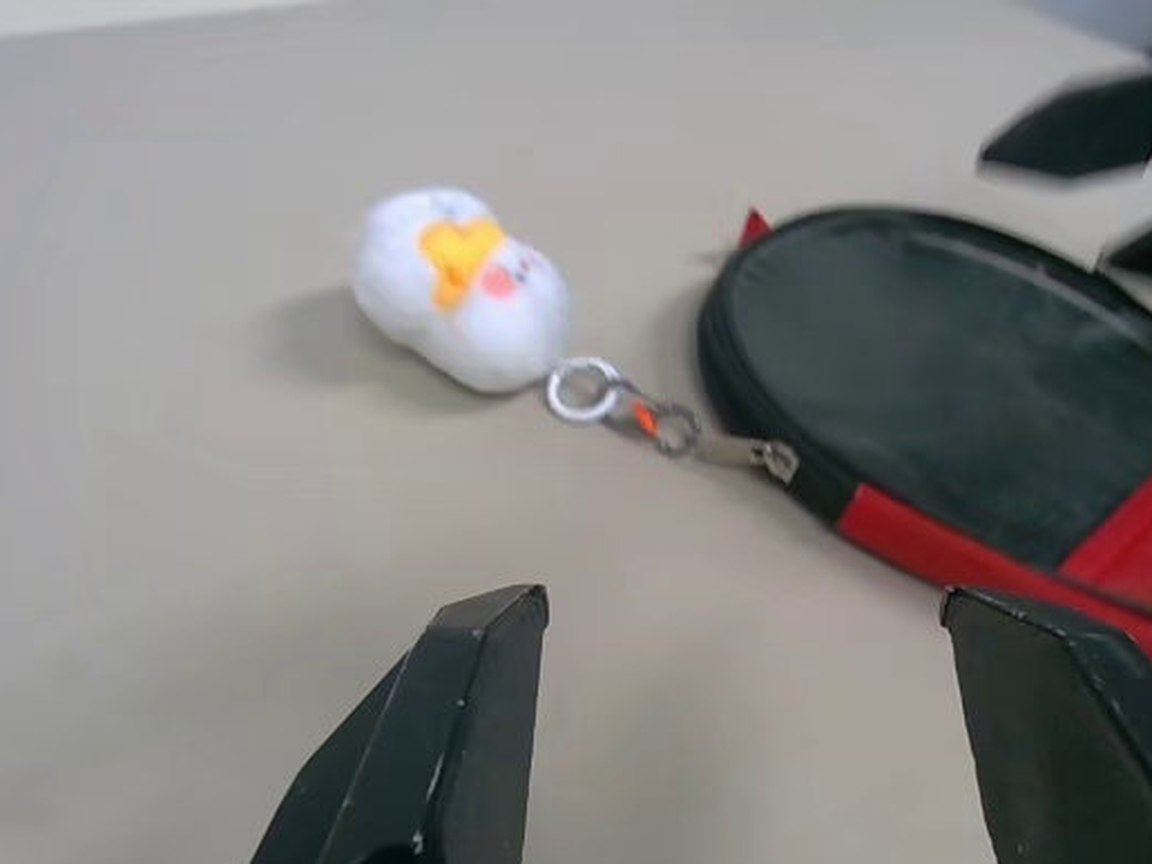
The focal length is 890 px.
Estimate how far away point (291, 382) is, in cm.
24.3
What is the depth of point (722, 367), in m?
0.259
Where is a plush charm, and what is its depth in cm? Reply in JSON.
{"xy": [465, 295], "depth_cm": 23.1}
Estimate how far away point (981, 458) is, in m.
0.256
